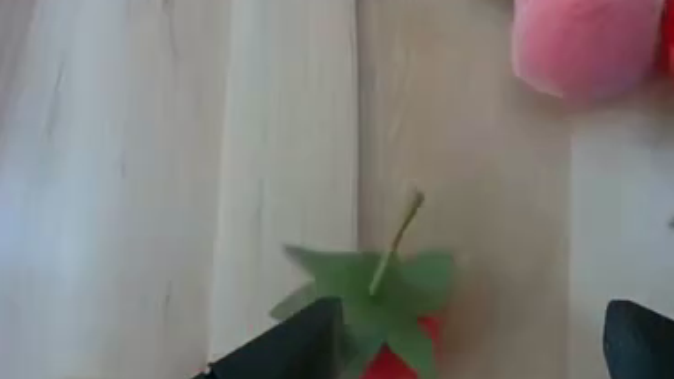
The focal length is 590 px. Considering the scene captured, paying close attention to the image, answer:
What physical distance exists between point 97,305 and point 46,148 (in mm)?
45

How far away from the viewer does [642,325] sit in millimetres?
86

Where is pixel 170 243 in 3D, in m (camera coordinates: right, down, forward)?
(-0.042, 0.014, 0.158)

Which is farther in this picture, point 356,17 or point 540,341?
point 356,17

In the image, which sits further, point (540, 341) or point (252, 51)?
point (252, 51)

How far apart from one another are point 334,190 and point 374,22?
4.3cm

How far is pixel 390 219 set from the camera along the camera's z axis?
142 millimetres

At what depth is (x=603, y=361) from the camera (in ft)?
0.403

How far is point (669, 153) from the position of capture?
4.91 inches

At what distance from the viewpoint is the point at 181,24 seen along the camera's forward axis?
0.165 metres

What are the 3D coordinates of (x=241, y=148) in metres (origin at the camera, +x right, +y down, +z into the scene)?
(-0.023, -0.010, 0.155)

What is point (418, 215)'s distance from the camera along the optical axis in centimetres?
14.0

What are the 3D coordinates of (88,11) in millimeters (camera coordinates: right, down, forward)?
(-67, -48, 174)

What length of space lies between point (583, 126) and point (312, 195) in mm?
67

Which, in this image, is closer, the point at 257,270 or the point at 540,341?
the point at 540,341

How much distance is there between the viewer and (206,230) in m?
0.155

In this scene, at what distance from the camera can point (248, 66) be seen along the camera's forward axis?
0.518ft

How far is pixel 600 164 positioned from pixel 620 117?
12mm

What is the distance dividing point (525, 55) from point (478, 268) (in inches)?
1.93

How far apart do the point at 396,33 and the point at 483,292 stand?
6.7 cm

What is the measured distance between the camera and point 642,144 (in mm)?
127
